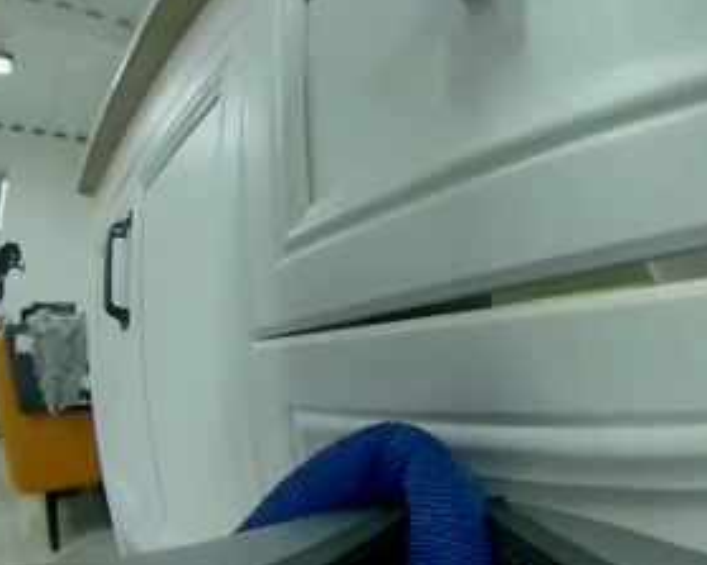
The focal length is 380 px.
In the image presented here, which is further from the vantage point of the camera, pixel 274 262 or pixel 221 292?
pixel 221 292

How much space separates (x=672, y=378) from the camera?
6.2 centimetres

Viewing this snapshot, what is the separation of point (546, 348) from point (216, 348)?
204 mm

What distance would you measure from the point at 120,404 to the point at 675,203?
577mm

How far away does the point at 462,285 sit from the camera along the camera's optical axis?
0.346 feet

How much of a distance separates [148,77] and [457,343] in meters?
0.510

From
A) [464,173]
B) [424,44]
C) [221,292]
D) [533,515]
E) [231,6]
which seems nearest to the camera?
[533,515]

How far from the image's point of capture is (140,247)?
0.396m

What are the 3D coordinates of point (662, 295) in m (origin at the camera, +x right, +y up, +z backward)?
(0.067, -0.002, -0.066)

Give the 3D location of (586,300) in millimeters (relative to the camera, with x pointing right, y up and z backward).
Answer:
(55, -4, -79)

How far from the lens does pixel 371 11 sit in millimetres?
153

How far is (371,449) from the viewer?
10.1cm

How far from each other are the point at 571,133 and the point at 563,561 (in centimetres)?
10.1

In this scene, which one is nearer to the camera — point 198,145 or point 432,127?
point 432,127

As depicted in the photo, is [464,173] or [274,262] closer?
[464,173]

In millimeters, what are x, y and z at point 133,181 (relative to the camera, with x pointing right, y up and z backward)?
(-267, 122, -448)

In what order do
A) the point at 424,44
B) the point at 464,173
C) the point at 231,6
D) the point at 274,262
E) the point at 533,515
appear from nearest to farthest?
the point at 533,515, the point at 464,173, the point at 424,44, the point at 274,262, the point at 231,6

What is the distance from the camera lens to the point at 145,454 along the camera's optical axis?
0.384 m

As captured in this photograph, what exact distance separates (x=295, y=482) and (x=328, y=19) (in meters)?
0.198

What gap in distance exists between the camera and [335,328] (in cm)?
15.0

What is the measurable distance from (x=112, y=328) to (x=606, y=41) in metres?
0.585

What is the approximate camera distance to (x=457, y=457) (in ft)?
0.341

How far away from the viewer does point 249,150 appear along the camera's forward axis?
8.33 inches
